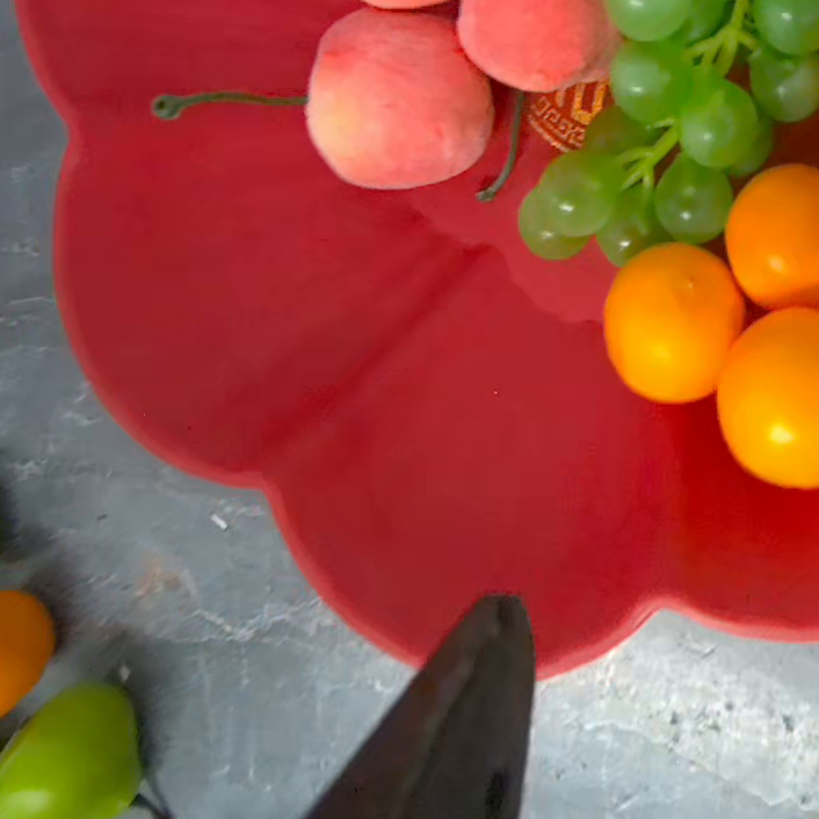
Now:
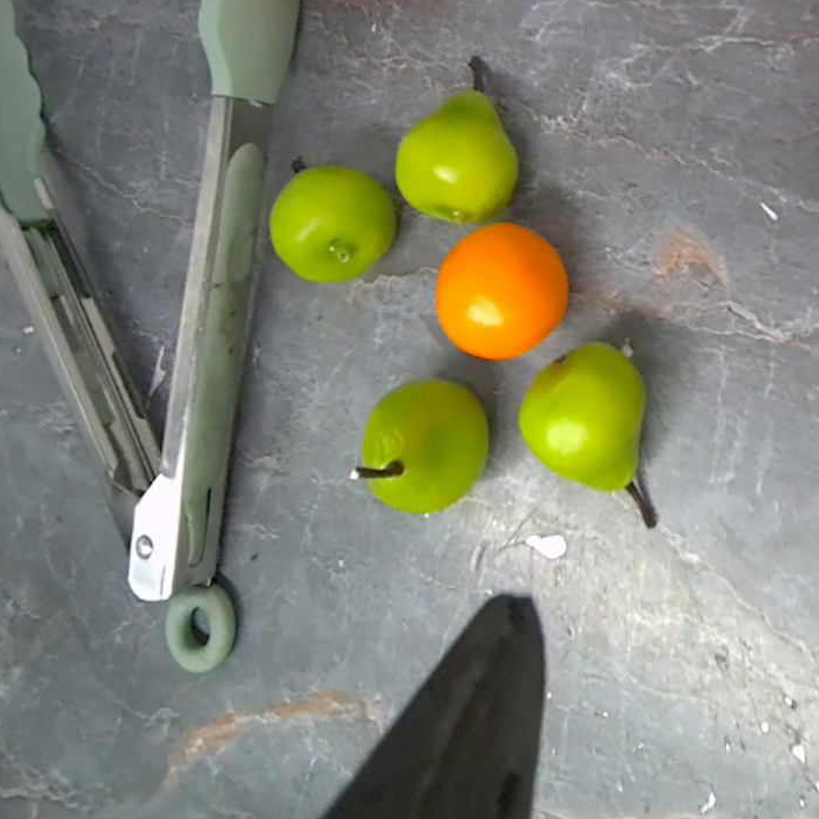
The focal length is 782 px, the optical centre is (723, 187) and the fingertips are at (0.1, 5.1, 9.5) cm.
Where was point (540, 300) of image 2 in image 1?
[8, 662]
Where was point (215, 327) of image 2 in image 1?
out of view
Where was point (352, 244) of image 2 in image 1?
out of view
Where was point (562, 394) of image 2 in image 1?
[15, 766]
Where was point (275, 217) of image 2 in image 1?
out of view
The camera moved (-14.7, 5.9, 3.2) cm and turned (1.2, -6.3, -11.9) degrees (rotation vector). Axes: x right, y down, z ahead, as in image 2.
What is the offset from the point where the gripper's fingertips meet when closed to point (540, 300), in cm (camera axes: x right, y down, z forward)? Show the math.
Match in image 1: (8, 662)
Lens distortion: small
With the camera's turn undone = (8, 662) rotated by (-1.2, 6.3, 11.9) degrees = (71, 502)
Shift in x = 71 - 540 = -469 px
Pixels from centre = 71 - 723 = -652 px
Depth = (focal length * move right - pixels from centre * move ahead) / shift = (782 * (-14.7) - (-652) * 3.2) / (-469) = (-11495.4 - (-2086.4)) / (-469) = -9409 / (-469) = 20.1 cm
Right of the camera: about -4.7 cm
Down from the camera: about 2.7 cm
Offset = (right, down, depth) - fingertips = (-4.7, 2.7, 20.1) - (0.1, 5.1, 9.5) = (-4.8, -2.4, 10.6) cm
Between the fingers? no
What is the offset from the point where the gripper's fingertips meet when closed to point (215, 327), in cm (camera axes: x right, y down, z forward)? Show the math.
Match in image 1: out of view, so can't triangulate
Depth by eye: about 22.9 cm
Right of the camera: about -14.9 cm
Down from the camera: about 3.8 cm
Offset = (right, down, depth) - fingertips = (-14.9, 3.8, 22.9) - (0.1, 5.1, 9.5) = (-15.0, -1.3, 13.4) cm
Between the fingers? no
